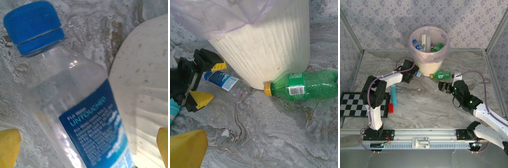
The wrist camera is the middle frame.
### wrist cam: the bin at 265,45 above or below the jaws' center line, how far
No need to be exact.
In end-effector coordinates, the vertical delta from the gripper's pointing axis to the bin at 265,45 is 0.03 metres up.

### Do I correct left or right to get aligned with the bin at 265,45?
Relative to the end effector, the bin at 265,45 falls on the left.

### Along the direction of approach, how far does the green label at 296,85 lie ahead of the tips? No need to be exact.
Ignoring sideways offset, the green label at 296,85 is ahead of the fingertips along the gripper's axis by 0.18 metres.

